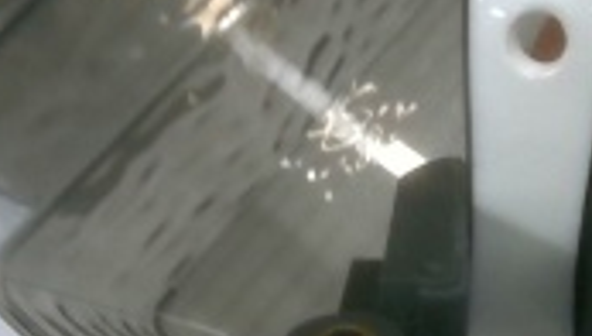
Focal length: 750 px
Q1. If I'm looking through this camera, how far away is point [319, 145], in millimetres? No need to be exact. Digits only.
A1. 244

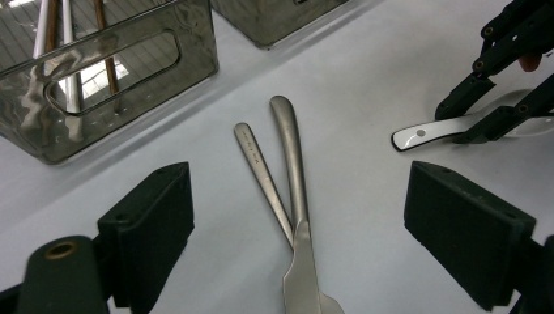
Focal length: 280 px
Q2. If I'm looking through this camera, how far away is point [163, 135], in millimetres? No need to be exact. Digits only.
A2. 216

